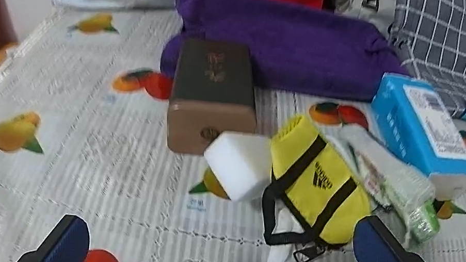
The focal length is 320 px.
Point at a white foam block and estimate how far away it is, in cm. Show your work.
Position in the image: (236, 164)
Edge pixels: (237, 132), (237, 201)
Apparent size = 201 - 132 = 69 px
Real size ~ 5.3 cm
Distance from the camera = focal length * real size / apparent size = 320 * 5.3 / 69 = 24.6 cm
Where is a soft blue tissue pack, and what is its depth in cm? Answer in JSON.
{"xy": [423, 126], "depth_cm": 30.4}
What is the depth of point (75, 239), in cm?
9.4
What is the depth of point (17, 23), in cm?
70.1
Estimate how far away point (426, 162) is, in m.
0.273
